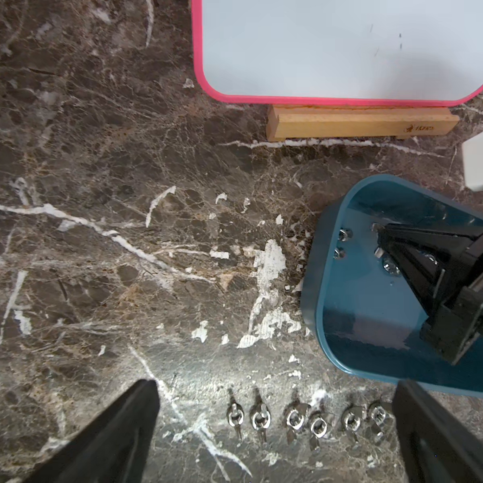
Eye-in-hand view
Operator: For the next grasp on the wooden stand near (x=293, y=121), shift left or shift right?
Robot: right
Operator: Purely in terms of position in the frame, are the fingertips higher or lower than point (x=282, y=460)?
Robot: higher
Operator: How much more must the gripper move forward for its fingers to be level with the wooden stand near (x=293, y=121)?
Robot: 6.8 inches
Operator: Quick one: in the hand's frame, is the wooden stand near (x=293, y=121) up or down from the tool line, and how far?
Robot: 2.8 inches up
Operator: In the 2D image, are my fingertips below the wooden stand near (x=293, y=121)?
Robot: yes
